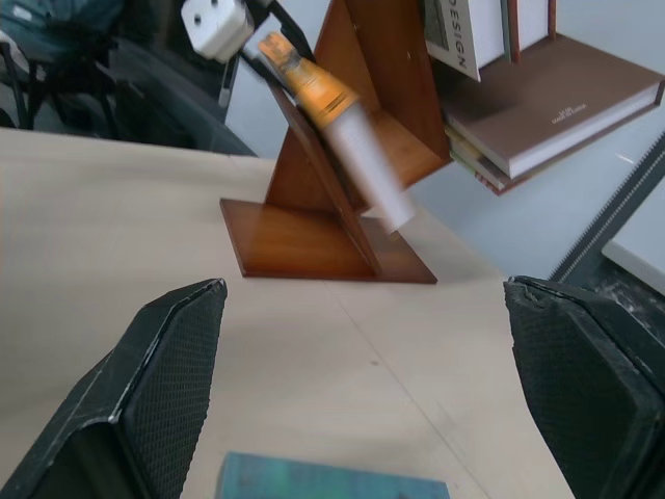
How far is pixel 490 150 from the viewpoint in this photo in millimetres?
392

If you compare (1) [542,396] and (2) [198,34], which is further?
(2) [198,34]

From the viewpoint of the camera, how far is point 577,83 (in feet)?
1.310

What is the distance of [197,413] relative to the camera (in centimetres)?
8.2

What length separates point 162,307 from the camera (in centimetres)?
7.8

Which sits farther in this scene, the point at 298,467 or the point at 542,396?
the point at 298,467

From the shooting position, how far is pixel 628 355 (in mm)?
63

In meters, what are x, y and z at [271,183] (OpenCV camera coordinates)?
(-0.078, -0.095, 0.585)

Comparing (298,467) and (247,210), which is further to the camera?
(247,210)

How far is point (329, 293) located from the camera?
494 mm

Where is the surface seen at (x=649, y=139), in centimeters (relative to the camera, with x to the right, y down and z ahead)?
(58.4, -19.9, 72.6)

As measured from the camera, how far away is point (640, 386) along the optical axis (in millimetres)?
59

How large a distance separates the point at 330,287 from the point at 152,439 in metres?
0.443

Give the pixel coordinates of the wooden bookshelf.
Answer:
(390, 99)

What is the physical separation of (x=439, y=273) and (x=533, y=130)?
0.300 metres

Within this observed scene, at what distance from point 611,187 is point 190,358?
91.0 centimetres

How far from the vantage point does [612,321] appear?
0.070m

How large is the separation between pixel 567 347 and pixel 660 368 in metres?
0.015
